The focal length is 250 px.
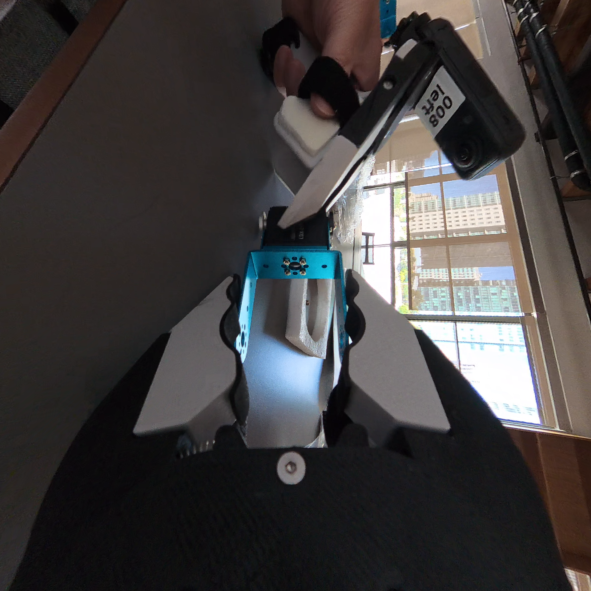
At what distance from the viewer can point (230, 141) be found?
6.01 inches

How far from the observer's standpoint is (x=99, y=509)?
48 mm

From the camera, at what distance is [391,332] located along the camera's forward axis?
0.090 metres

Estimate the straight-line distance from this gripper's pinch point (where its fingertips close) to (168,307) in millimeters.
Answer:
72

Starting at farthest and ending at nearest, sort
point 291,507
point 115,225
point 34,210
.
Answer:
point 115,225 > point 34,210 > point 291,507

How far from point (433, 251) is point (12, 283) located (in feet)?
14.287

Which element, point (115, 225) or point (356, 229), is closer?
point (115, 225)

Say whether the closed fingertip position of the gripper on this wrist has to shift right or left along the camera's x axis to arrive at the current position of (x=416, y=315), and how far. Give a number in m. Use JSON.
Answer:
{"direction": "right", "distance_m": 1.726}

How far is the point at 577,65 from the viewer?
2704 mm

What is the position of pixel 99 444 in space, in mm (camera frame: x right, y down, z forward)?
(-46, 35, 58)

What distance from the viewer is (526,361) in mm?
2905

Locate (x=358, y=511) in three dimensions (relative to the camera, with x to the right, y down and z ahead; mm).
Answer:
(11, 39, 44)

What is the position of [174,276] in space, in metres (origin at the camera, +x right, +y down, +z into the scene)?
(-0.055, -0.008, 0.112)

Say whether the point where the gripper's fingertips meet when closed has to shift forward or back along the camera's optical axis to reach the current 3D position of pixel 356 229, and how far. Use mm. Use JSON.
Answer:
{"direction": "forward", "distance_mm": 598}

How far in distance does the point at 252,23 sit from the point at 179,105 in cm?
12.8

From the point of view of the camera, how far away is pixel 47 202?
7.1 centimetres

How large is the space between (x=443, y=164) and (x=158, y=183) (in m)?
5.250

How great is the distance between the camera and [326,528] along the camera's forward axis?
0.042 m

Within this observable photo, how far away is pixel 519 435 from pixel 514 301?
1671 mm

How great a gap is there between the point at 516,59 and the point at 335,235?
5.584m

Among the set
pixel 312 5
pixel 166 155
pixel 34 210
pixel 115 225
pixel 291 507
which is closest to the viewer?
pixel 291 507

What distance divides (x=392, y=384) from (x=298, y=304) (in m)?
0.164

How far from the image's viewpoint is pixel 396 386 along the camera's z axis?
0.071m

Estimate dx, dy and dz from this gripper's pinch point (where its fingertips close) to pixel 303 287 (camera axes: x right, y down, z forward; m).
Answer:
(0.009, 0.006, 0.085)

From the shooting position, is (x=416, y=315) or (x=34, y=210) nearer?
(x=34, y=210)

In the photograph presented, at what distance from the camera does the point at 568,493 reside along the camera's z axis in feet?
7.181

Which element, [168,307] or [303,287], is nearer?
[168,307]
